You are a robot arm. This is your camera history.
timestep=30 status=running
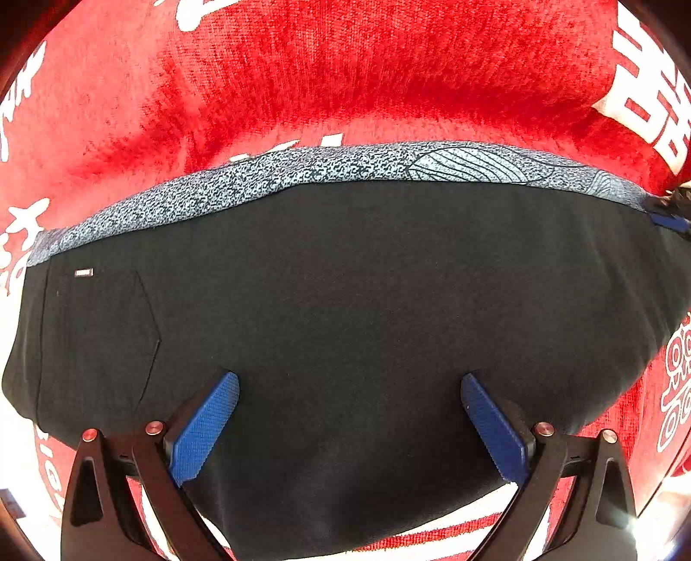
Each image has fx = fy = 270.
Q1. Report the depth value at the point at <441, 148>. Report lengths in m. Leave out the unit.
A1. 0.148

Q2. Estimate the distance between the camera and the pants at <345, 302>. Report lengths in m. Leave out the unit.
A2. 0.127

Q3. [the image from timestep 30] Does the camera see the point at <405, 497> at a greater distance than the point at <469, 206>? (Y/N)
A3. N

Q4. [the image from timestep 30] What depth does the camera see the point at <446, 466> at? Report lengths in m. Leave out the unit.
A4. 0.097

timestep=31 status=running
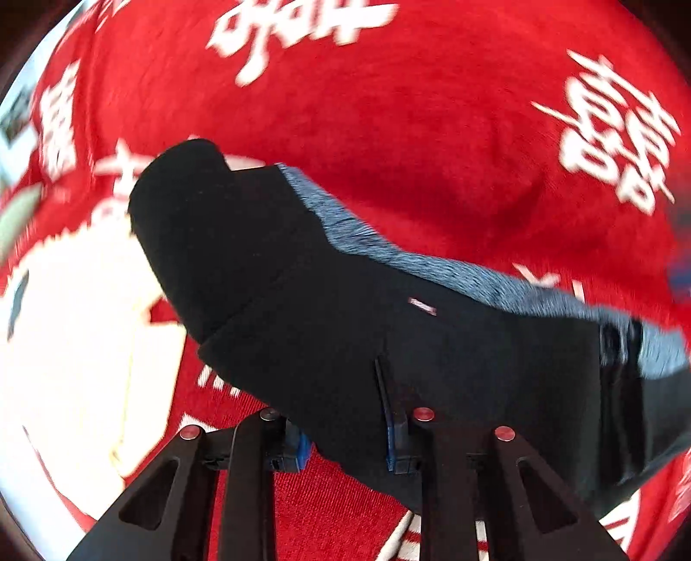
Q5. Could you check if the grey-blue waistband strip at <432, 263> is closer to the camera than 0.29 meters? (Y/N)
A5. Y

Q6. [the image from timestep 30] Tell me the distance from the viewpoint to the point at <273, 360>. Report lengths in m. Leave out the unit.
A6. 0.120

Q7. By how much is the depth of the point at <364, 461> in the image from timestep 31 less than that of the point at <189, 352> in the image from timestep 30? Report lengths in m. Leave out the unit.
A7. 0.039

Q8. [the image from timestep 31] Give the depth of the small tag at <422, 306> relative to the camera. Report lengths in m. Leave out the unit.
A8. 0.185

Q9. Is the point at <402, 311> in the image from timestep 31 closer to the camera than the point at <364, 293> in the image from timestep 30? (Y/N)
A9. N

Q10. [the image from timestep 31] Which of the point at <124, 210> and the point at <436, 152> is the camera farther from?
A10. point at <124, 210>

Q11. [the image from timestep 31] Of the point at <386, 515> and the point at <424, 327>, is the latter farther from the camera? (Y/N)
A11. Y

